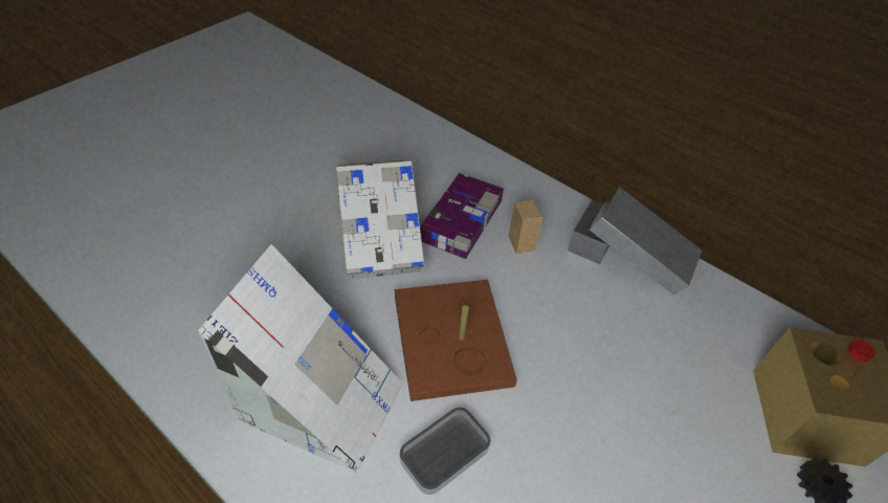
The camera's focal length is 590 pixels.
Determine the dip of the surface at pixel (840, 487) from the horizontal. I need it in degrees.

0

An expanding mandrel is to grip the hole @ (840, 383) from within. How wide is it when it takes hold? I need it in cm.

1.5

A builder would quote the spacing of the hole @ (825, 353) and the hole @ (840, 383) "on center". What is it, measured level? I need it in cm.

3.0

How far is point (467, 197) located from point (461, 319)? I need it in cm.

20.4

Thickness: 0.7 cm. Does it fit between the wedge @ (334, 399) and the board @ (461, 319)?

no

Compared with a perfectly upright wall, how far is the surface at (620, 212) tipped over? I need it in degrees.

68

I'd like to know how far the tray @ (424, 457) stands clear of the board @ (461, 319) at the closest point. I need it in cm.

1.9

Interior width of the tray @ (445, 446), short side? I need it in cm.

4.3

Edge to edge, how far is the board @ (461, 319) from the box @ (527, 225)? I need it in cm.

6.3

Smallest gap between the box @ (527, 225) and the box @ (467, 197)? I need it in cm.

3.1

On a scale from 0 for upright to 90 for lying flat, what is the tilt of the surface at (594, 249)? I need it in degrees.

0

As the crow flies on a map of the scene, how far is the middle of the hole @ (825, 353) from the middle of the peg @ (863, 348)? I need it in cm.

3.2

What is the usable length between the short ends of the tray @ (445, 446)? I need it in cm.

7.2

